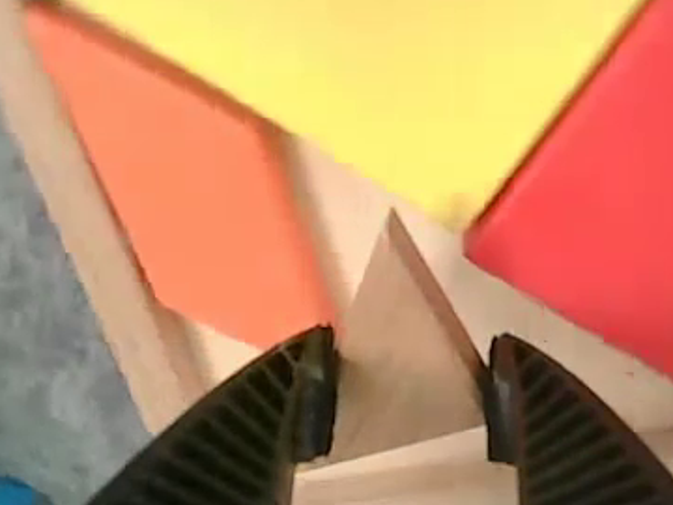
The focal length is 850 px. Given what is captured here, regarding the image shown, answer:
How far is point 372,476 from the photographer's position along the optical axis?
16.7 centimetres

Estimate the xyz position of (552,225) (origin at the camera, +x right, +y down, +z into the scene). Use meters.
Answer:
(0.035, -0.004, 0.135)

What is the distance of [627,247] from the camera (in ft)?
0.45

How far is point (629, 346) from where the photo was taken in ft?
0.48

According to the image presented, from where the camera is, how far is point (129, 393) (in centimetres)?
16.7

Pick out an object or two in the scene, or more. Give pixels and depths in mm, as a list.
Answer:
- small tan triangle (393, 288): 120 mm
- yellow triangle (404, 38): 123 mm

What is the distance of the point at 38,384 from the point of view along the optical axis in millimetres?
167

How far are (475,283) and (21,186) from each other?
7.9 cm

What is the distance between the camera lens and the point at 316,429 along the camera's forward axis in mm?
110

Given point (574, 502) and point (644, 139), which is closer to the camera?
point (574, 502)

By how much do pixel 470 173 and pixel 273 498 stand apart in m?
0.06

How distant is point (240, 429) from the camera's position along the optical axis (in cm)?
10.4

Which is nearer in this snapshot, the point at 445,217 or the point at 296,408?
the point at 296,408

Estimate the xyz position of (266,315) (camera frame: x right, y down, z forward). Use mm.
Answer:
(-12, 11, 148)

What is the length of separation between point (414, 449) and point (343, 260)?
0.04m

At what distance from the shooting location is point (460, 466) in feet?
0.54

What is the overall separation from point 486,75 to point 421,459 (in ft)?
0.26
